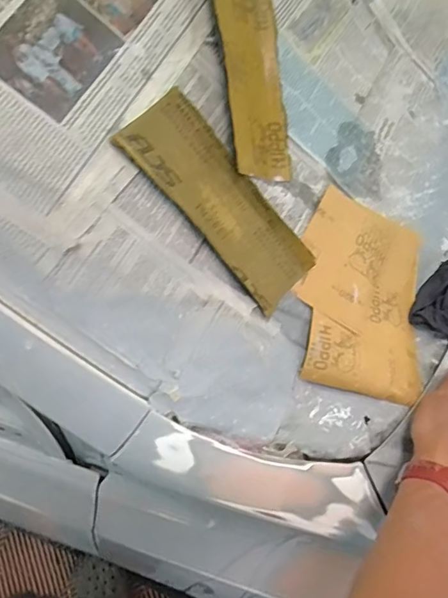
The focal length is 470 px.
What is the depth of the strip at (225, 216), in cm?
46.7
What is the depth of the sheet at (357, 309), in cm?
53.6
